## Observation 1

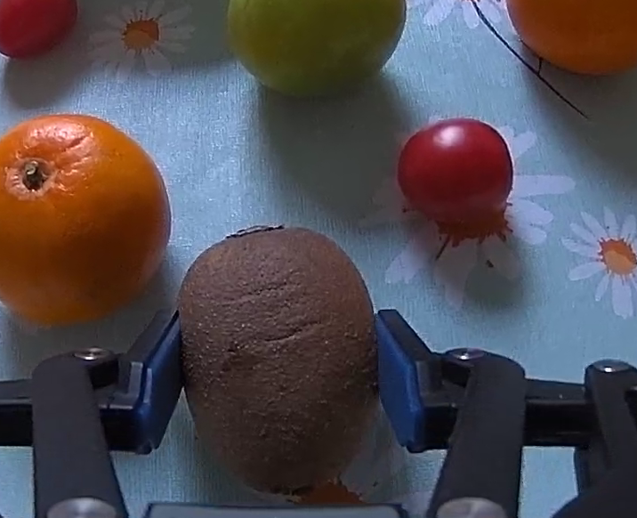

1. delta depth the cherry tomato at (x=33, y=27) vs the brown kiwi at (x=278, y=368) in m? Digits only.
0.086
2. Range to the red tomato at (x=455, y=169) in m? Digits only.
0.178
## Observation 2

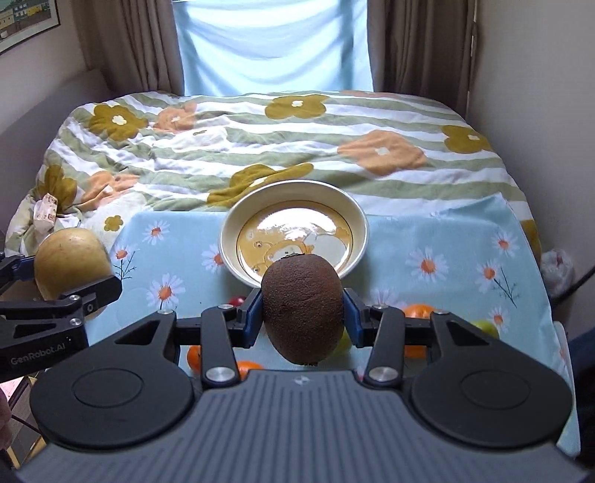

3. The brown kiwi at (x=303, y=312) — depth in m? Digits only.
0.120
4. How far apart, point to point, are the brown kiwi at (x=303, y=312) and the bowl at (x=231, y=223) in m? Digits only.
0.286
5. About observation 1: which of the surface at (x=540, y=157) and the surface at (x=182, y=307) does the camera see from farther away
surface at (x=540, y=157)
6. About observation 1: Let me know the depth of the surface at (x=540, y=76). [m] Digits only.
0.221
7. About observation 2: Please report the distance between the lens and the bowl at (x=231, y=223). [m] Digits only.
0.385
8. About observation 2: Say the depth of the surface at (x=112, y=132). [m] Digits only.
0.975
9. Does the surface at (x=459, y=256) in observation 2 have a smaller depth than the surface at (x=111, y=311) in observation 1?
no
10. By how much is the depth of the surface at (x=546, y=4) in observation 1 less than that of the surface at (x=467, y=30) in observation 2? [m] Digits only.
0.701
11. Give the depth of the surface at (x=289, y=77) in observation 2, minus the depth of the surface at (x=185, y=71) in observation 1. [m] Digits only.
1.205
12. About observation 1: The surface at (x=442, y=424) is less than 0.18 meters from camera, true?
yes
